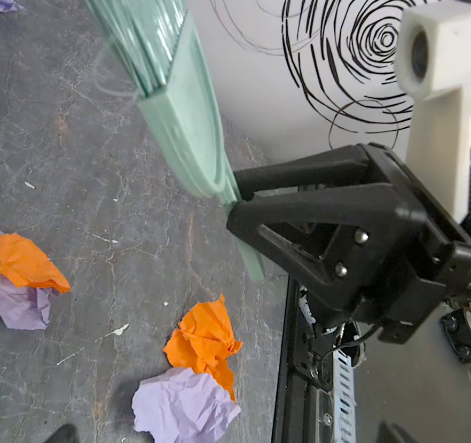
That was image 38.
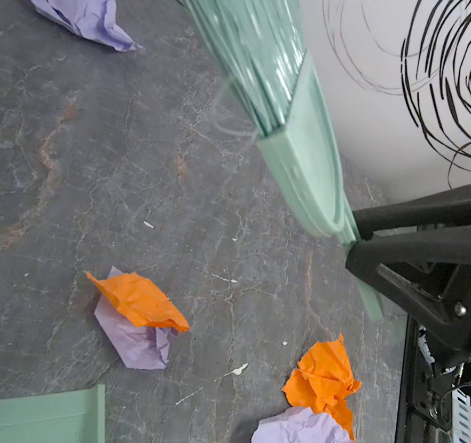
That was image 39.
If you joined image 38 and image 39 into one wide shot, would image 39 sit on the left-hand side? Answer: yes
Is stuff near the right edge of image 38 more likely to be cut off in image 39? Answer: yes
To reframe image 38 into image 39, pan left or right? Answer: left
